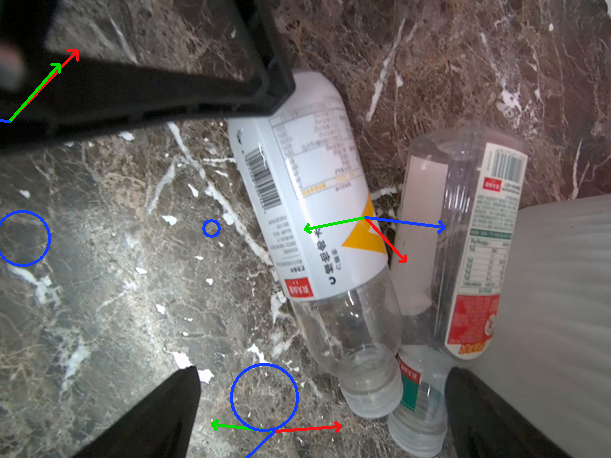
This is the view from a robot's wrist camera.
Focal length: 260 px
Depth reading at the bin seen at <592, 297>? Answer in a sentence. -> Measured from the camera, the bin seen at <592, 297> is 12.1cm away.
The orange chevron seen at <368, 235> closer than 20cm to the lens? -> Yes
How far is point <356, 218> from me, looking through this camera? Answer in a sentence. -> The estimated depth of point <356, 218> from the camera is 12.8cm.
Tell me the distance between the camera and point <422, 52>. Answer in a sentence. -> Seen from the camera, point <422, 52> lies at a depth of 20.9cm.
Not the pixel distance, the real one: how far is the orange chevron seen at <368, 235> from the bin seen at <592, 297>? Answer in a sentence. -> A string stretched from the orange chevron seen at <368, 235> to the bin seen at <592, 297> would measure 11.7cm.
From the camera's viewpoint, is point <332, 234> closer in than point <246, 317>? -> Yes
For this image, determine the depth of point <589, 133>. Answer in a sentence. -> As far as I can tell, point <589, 133> is 24.5cm from the camera.
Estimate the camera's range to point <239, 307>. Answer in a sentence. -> From the lens, point <239, 307> is about 18.2cm away.
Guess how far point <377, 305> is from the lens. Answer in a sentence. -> Relative to the camera, point <377, 305> sits at a depth of 13.9cm.
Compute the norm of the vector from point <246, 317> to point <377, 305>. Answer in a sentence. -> The Euclidean distance from point <246, 317> to point <377, 305> measures 9.4cm.
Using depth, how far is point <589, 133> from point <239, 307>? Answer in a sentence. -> The segment joining point <589, 133> and point <239, 307> has a length of 36.7cm.
